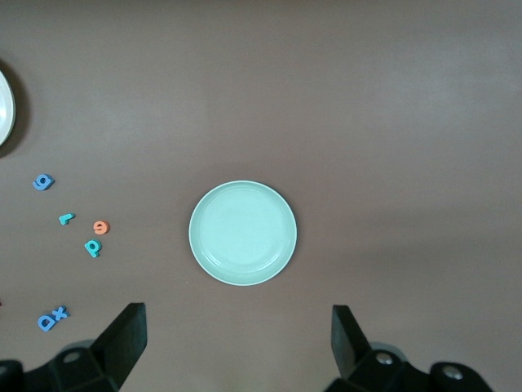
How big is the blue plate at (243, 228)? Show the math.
Real span ≈ 19.7 cm
Edges: (189, 233), (296, 233)
Span in pixels = 296 - 189 = 107 px
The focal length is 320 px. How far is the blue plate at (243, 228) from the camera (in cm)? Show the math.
Depth = focal length * real span / span in pixels = 320 * 19.7 / 107 = 58.9 cm
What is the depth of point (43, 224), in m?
0.607
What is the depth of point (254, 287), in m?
0.620
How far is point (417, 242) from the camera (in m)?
0.604
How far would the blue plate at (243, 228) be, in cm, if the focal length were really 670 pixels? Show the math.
Depth = focal length * real span / span in pixels = 670 * 19.7 / 107 = 123.4 cm
